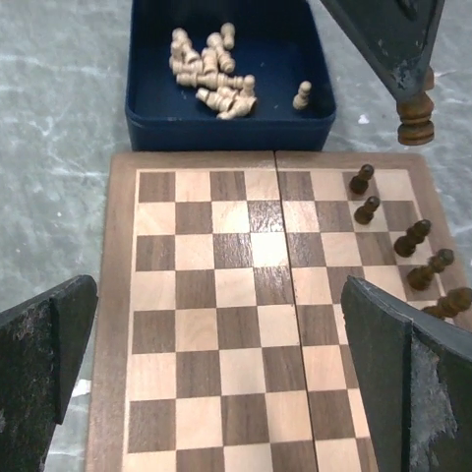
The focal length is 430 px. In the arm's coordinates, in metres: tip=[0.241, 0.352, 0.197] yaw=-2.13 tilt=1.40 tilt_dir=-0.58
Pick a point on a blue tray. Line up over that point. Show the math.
Blue tray: at (277, 51)
Spot straight below the gripper: (204, 380)
Error right in the picture ≈ 0.071 m
Error up in the picture ≈ 0.367 m
Picture right, in the arm's axes = (cos(yaw), sin(yaw)) = (cos(-2.13), sin(-2.13)) = (-0.531, -0.848)
Picture up, in the arm's axes = (-sin(yaw), cos(yaw)) = (0.848, -0.531)
Move = error right × picture right + error up × picture up = 0.071 × (-0.531, -0.848) + 0.367 × (0.848, -0.531) = (0.274, -0.255) m
Goal = tip + move = (0.241, 0.352) + (0.274, -0.255) = (0.515, 0.097) m
Distance to move = √(0.274² + (-0.255)²) = 0.374 m
Lined up before moving (within 0.02 m)? 0.374 ≥ 0.02, so no
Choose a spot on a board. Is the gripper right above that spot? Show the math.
Board: at (225, 393)
Spot straight below the gripper: (204, 380)
Error right in the picture ≈ 0.015 m
Error up in the picture ≈ -0.008 m
Picture right, in the arm's axes = (cos(yaw), sin(yaw)) = (cos(-2.13), sin(-2.13)) = (-0.531, -0.848)
Picture up, in the arm's axes = (-sin(yaw), cos(yaw)) = (0.848, -0.531)
Move = error right × picture right + error up × picture up = 0.015 × (-0.531, -0.848) + (-0.008) × (0.848, -0.531) = (-0.015, -0.008) m
Goal = tip + move = (0.241, 0.352) + (-0.015, -0.008) = (0.226, 0.344) m
Distance to move = √((-0.015)² + (-0.008)²) = 0.017 m
Lined up (within 0.02 m)? 0.017 < 0.02, so yes
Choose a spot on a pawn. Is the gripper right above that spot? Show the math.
Pawn: at (405, 245)
Spot straight below the gripper: (204, 380)
Error right in the picture ≈ 0.156 m
Error up in the picture ≈ 0.103 m
Picture right, in the arm's axes = (cos(yaw), sin(yaw)) = (cos(-2.13), sin(-2.13)) = (-0.531, -0.848)
Picture up, in the arm's axes = (-sin(yaw), cos(yaw)) = (0.848, -0.531)
Move = error right × picture right + error up × picture up = 0.156 × (-0.531, -0.848) + 0.103 × (0.848, -0.531) = (0.005, -0.187) m
Goal = tip + move = (0.241, 0.352) + (0.005, -0.187) = (0.246, 0.165) m
Distance to move = √(0.005² + (-0.187)²) = 0.187 m
Lined up (within 0.02 m)? 0.187 ≥ 0.02, so no
